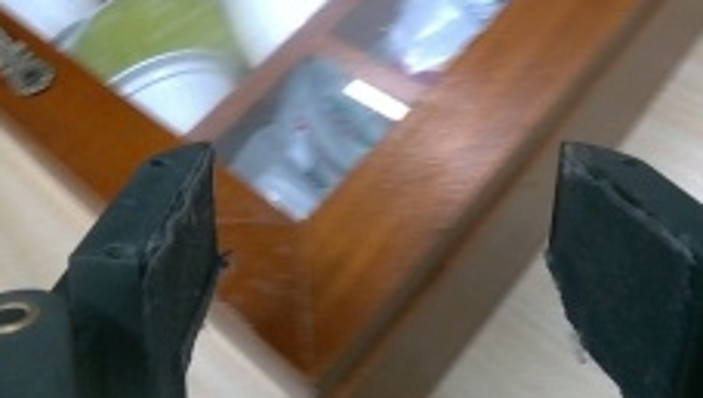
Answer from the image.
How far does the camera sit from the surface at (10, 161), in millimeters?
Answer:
~233 mm.
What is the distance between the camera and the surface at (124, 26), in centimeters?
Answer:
~18.1 cm.
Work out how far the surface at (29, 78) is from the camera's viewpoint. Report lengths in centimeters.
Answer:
~15.9 cm.
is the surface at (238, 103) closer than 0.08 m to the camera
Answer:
No.
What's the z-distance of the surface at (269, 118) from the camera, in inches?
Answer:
~6.0 in.
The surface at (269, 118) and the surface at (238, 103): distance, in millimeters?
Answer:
~10 mm.
